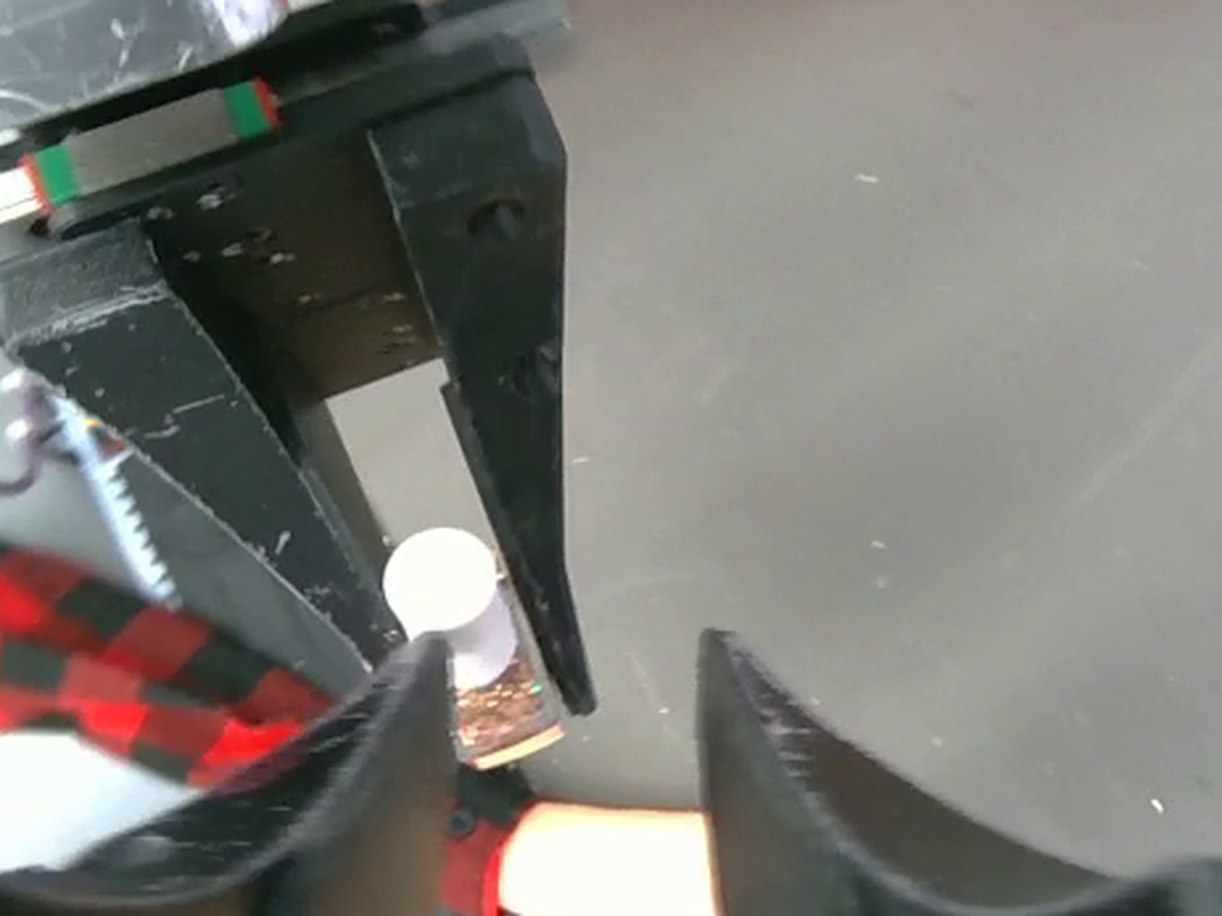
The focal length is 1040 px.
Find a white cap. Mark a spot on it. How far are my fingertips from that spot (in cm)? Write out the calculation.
Where the fingertips would meet: pixel (578, 653), depth ≈ 14.9 cm
White cap: pixel (442, 571), depth ≈ 14.8 cm
Forward = object depth − fingertip depth = 14.8 − 14.9 = -0.1 cm
Right of the fingertips ≈ -1.9 cm
Down from the fingertips ≈ -1.2 cm
Distance = √(forward² + right² + down²) = √((-0.1)² + (-1.9)² + (-1.2)²) = 2.2 cm
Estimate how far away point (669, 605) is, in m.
0.47
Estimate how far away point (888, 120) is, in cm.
47.6
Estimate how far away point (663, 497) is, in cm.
47.9
